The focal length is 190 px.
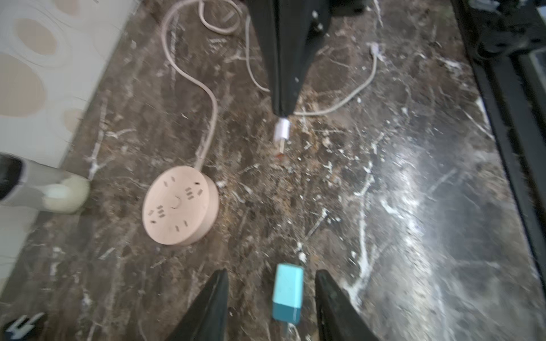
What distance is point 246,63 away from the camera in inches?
14.09

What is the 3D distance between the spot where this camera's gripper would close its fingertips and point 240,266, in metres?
0.164

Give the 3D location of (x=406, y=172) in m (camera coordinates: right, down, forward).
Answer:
(0.166, 0.004, 0.234)

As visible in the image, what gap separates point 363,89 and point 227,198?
25.0 cm

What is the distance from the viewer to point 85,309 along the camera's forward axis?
10.61 inches

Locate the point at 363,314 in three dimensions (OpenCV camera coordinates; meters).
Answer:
(0.096, 0.142, 0.198)

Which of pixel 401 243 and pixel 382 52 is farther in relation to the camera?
pixel 382 52

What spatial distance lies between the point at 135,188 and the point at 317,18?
34.5 cm

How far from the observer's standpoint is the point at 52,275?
30.1cm

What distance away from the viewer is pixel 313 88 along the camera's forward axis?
0.306 metres

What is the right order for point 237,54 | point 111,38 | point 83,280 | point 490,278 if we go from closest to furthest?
point 490,278
point 83,280
point 237,54
point 111,38

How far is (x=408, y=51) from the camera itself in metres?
0.289

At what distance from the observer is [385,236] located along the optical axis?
21.7cm

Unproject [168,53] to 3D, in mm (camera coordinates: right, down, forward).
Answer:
(-227, -240, 424)

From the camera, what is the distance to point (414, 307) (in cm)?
19.1

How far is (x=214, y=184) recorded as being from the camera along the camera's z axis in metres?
0.284

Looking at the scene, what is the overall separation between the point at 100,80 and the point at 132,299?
1.532 ft

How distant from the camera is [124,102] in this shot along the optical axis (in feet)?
1.320

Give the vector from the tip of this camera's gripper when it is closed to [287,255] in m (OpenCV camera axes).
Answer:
(0.020, 0.048, 0.138)

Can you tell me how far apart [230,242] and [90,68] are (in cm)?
54.7

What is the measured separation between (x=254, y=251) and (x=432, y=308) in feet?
0.629

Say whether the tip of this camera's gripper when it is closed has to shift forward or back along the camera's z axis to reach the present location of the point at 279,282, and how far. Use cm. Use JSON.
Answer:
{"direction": "forward", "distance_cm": 9.5}

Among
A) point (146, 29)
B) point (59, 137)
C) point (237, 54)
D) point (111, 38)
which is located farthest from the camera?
point (111, 38)

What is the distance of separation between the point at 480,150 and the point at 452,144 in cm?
2.7

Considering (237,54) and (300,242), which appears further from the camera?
(237,54)

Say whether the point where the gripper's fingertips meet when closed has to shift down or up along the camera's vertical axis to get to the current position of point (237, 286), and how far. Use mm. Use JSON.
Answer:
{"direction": "down", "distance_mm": 84}

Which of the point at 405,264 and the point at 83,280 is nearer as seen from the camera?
the point at 405,264
